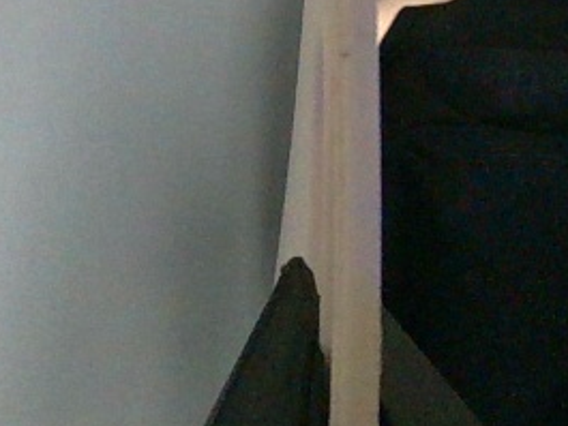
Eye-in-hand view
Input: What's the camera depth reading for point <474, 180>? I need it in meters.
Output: 0.265
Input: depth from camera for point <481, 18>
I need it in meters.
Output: 0.276
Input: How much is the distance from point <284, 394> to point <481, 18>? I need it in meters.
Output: 0.224
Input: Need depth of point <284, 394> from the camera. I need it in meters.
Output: 0.076
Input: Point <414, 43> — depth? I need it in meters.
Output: 0.276
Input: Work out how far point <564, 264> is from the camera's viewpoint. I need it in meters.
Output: 0.259
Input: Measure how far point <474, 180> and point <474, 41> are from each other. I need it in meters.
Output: 0.045
